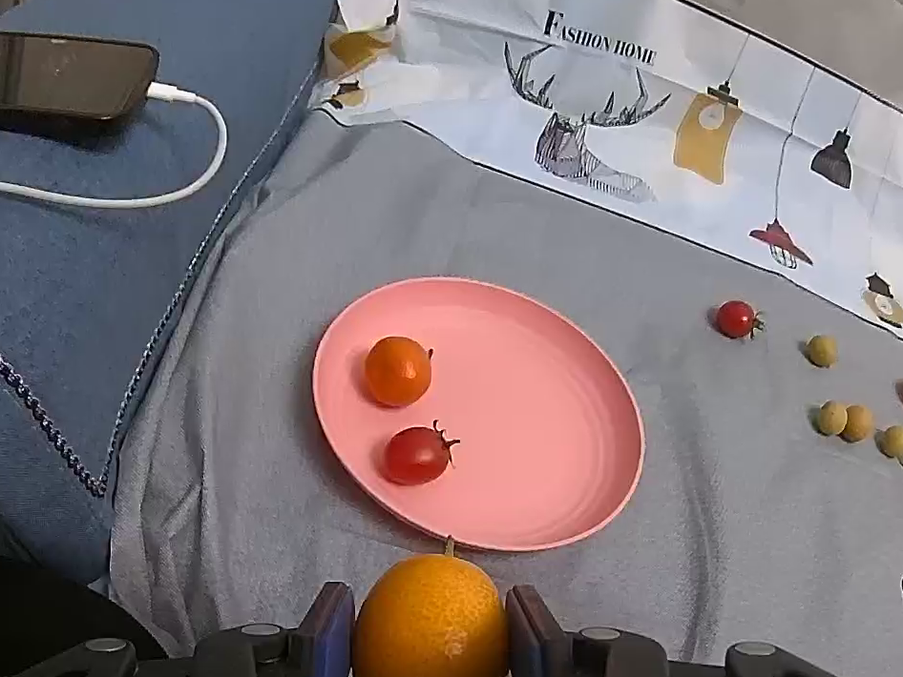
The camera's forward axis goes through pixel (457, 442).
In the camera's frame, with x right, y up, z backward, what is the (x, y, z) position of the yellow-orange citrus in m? -0.001, -0.040, -0.126
